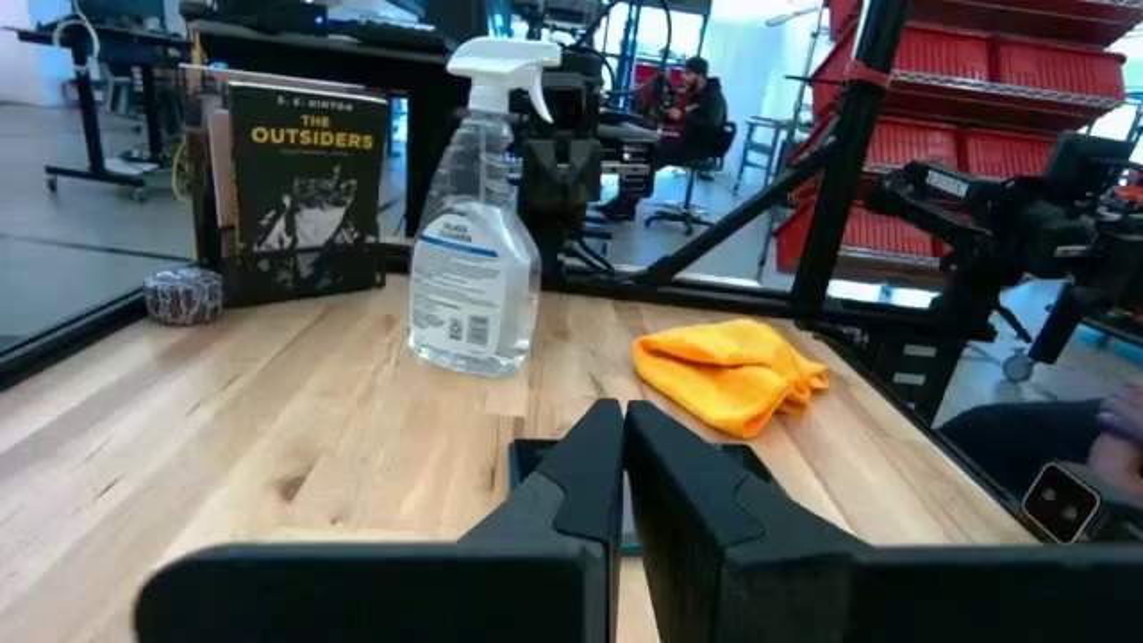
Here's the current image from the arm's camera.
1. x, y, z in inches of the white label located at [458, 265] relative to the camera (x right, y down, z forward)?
(-3.7, -1.9, 18.1)
